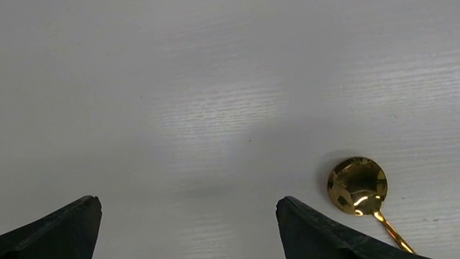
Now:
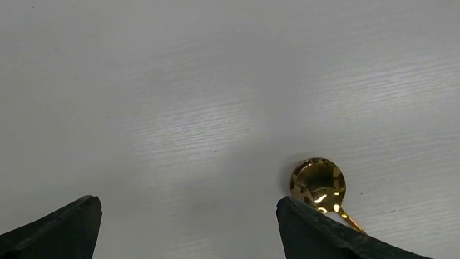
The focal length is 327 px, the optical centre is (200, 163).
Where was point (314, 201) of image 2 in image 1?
[352, 204]
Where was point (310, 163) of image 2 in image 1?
[353, 162]
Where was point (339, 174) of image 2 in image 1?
[384, 177]
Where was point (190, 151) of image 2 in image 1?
[222, 139]
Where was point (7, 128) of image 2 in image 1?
[35, 101]
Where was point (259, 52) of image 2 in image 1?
[306, 38]
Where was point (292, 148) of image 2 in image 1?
[332, 144]
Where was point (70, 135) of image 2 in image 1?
[99, 113]
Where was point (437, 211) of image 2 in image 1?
out of view
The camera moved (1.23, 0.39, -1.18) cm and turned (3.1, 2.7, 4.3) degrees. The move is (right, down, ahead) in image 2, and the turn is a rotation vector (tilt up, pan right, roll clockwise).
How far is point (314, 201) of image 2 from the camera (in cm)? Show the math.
Match in image 1: (352, 204)
Lens distortion: small
Corrected for the turn = (352, 204) rotated by (-3.1, -2.7, -4.3) degrees = (338, 210)
Shift in x = 338 - 314 = 24 px
Pixels from centre = 338 - 200 = 138 px
Depth = (focal length * move right - pixels from centre * move ahead) / shift = (327 * 1.23 - 138 * (-1.18)) / 24 = (402.21 - (-162.84)) / 24 = 565.05 / 24 = 23.5 cm
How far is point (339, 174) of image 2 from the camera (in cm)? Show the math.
Match in image 1: (384, 177)
Lens distortion: small
Corrected for the turn = (384, 177) rotated by (-3.1, -2.7, -4.3) degrees = (366, 181)
Shift in x = 366 - 339 = 27 px
Pixels from centre = 366 - 200 = 166 px
Depth = (focal length * move right - pixels from centre * move ahead) / shift = (327 * 1.23 - 166 * (-1.18)) / 27 = (402.21 - (-195.88)) / 27 = 598.09 / 27 = 22.2 cm
